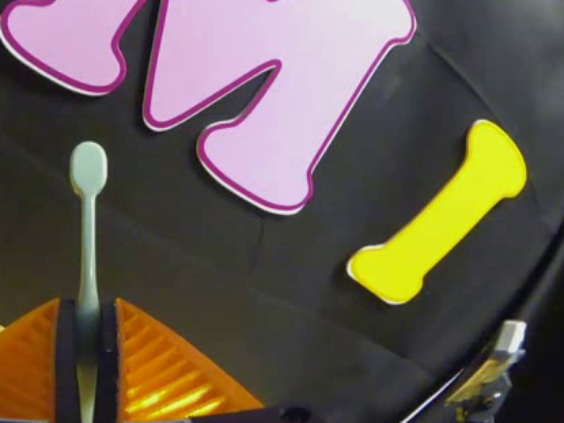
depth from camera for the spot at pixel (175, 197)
The image puts the spot at pixel (175, 197) at a depth of 41.4 cm.
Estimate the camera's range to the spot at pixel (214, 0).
The depth of the spot at pixel (214, 0) is 33.5 cm.
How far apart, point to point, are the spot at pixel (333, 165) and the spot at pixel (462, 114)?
From the spot at pixel (333, 165) to the spot at pixel (462, 114) it is 21.7 cm.
